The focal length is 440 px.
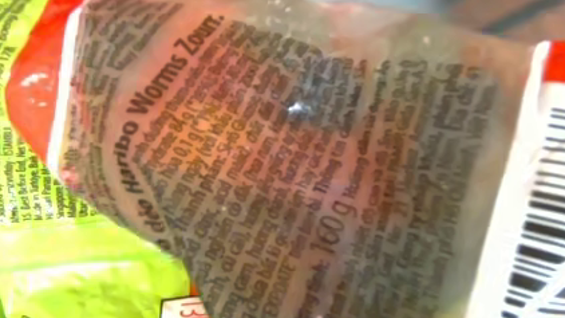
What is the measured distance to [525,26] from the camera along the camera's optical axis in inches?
10.09

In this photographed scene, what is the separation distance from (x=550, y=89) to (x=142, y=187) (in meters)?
0.076

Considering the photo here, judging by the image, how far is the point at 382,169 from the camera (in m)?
0.070

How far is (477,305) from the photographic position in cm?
6.0

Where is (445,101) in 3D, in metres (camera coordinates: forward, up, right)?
(0.065, 0.009, 0.025)

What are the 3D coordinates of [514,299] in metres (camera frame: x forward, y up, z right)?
(0.060, -0.021, 0.034)

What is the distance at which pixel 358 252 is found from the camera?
0.069m

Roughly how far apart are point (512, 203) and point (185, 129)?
0.061 meters

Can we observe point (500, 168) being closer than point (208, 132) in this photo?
Yes

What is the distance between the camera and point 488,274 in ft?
0.197

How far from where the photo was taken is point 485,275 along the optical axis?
0.060 metres

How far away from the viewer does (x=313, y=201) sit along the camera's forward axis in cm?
7.3

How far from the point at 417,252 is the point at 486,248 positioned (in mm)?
10

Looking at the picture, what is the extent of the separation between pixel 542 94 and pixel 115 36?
3.59 inches

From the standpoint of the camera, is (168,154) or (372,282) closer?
(372,282)

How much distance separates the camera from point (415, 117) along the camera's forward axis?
2.65 inches

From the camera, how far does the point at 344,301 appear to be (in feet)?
0.222

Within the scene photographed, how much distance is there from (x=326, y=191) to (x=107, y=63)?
0.203 ft

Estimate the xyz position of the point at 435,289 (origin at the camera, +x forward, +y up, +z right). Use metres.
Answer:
(0.063, -0.020, 0.023)

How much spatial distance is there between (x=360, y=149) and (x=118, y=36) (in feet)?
0.217
